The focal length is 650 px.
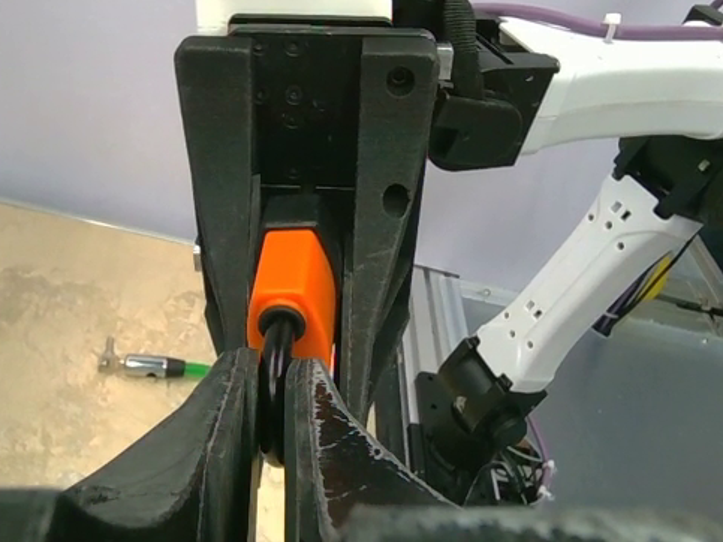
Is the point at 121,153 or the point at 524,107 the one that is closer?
the point at 524,107

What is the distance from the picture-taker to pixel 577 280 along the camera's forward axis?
0.53 m

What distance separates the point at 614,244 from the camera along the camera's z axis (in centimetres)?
50.8

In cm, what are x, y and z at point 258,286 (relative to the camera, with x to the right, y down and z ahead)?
(-2.6, 0.4, 15.7)

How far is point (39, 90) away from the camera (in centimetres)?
72.5

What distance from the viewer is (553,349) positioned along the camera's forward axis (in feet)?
1.83

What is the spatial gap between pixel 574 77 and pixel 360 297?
8.67 inches

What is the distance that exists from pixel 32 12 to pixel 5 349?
36.4 centimetres

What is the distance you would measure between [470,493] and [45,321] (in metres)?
0.47

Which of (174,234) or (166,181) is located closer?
(166,181)

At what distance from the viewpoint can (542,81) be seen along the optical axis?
12.41 inches

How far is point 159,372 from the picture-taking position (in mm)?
634

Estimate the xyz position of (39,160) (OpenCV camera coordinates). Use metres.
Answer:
(-0.409, -0.140, 0.785)

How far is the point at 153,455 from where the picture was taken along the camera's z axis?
8.4 centimetres

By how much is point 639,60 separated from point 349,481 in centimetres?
35.3

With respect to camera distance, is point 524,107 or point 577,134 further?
point 577,134

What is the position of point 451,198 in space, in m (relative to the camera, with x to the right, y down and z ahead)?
(0.113, -0.093, 0.839)

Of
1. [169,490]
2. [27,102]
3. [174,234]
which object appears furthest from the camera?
[174,234]

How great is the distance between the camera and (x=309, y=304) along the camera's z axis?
0.509ft

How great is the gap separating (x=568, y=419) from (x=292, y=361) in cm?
69.8

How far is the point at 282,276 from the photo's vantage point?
0.526 ft

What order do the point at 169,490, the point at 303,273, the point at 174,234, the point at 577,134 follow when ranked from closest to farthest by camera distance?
the point at 169,490 → the point at 303,273 → the point at 577,134 → the point at 174,234

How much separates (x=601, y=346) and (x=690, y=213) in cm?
46.0
